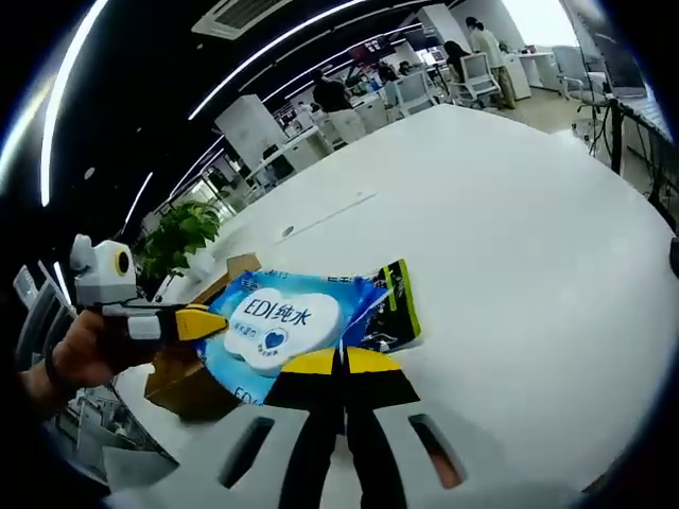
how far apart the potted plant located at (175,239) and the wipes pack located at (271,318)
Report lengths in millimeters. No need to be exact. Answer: 694 millimetres
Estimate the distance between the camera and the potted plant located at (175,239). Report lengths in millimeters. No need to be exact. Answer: 617 millimetres
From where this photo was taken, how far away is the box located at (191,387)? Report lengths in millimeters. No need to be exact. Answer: 223 millimetres
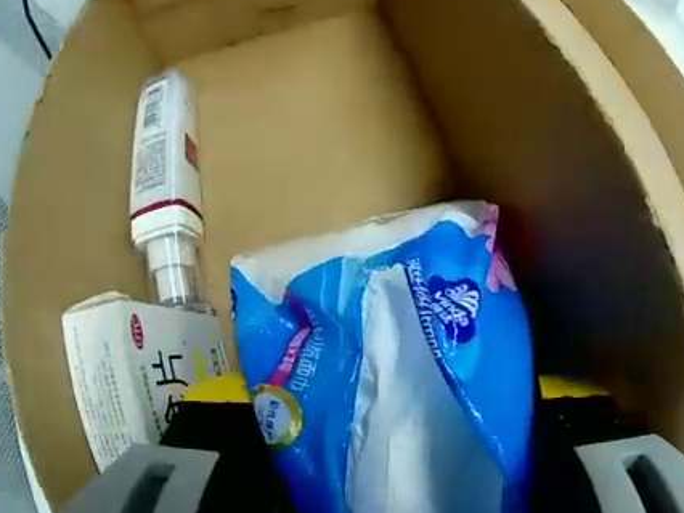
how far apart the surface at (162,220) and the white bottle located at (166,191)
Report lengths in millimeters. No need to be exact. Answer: 12 millimetres
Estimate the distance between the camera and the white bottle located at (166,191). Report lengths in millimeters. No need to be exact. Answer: 121 millimetres
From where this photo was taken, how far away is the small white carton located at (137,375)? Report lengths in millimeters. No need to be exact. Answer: 74 millimetres
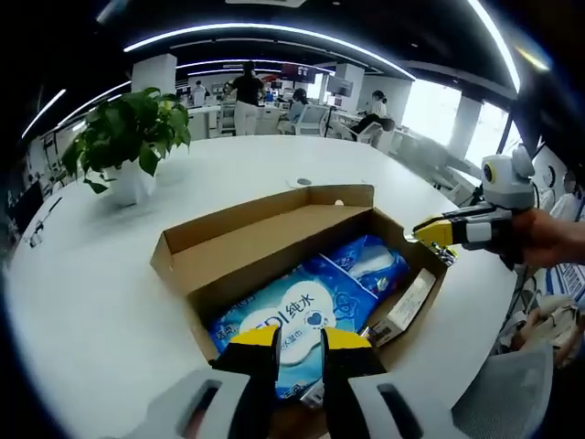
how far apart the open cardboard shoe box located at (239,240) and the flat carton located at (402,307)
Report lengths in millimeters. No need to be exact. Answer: 221 millimetres
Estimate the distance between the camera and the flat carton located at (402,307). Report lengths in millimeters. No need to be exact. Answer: 185 millimetres
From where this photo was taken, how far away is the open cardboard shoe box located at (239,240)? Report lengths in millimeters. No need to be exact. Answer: 251 millimetres
